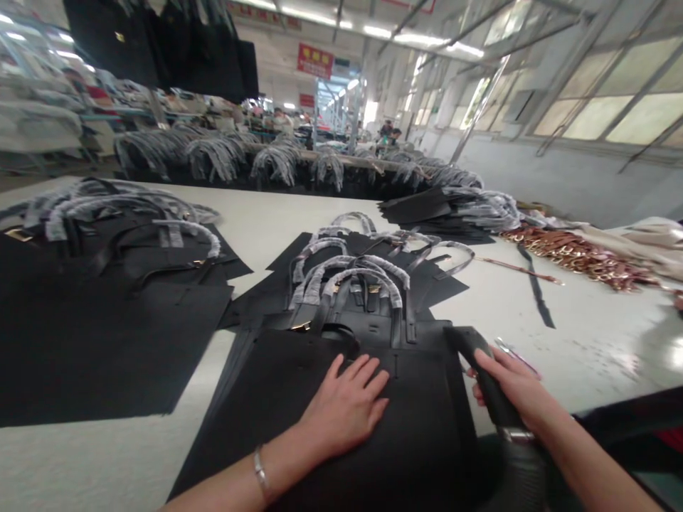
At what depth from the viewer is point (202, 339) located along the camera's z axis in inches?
16.53

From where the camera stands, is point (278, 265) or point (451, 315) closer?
point (451, 315)

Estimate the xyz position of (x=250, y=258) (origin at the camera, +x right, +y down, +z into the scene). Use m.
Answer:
(-0.252, 0.009, 0.665)

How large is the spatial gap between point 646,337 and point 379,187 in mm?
1702

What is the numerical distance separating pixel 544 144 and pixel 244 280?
453.3 centimetres

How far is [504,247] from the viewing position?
878mm

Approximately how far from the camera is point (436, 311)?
518 mm

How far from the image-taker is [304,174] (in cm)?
162.6

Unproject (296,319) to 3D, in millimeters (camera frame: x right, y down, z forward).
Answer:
(-85, 165, 447)

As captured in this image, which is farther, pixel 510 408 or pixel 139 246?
pixel 139 246

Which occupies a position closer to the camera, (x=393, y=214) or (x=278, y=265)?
(x=278, y=265)

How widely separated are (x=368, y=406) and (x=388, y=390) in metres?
0.061

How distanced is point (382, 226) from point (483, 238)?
45.3cm

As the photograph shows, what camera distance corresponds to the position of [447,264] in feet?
2.356

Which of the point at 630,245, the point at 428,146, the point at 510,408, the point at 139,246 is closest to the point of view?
the point at 510,408

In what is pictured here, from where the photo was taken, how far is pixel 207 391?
0.344 m

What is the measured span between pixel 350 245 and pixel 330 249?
76 millimetres

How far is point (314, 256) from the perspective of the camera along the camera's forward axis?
2.205 feet

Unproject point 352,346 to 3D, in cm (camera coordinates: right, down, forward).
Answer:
(2.1, 21.7, 39.8)

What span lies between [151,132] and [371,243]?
1.509 metres

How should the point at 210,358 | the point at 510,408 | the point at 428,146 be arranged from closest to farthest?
1. the point at 510,408
2. the point at 210,358
3. the point at 428,146

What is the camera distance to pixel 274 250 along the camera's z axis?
0.717 m

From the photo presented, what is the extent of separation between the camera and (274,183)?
1.297 meters
